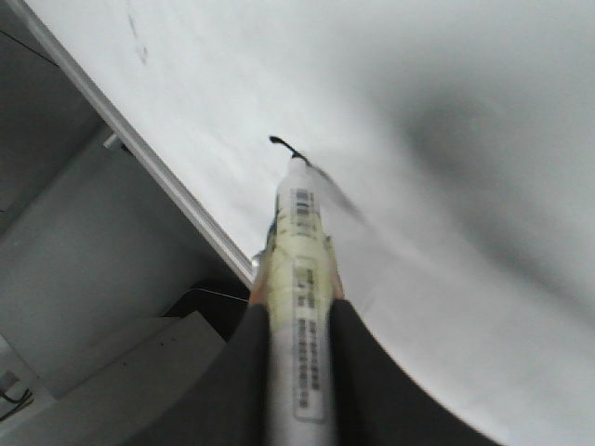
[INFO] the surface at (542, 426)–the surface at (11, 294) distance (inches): 58.6
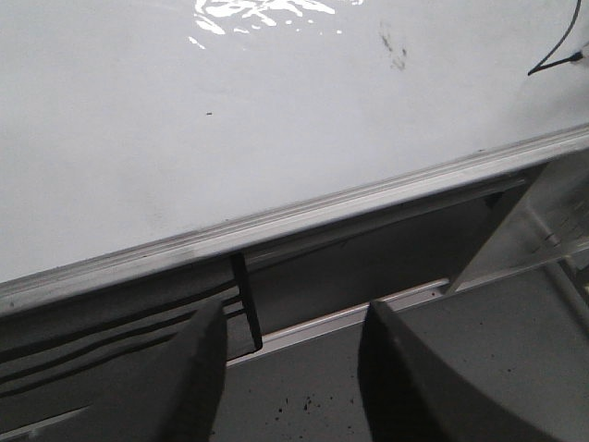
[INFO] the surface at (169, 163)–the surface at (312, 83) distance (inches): 3.6
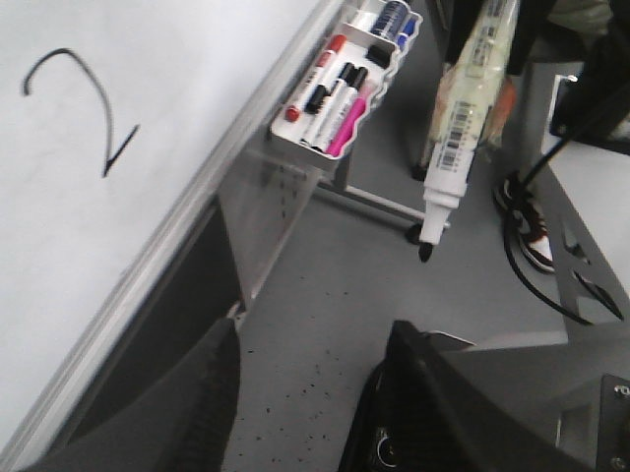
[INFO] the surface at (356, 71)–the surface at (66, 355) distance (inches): 17.7
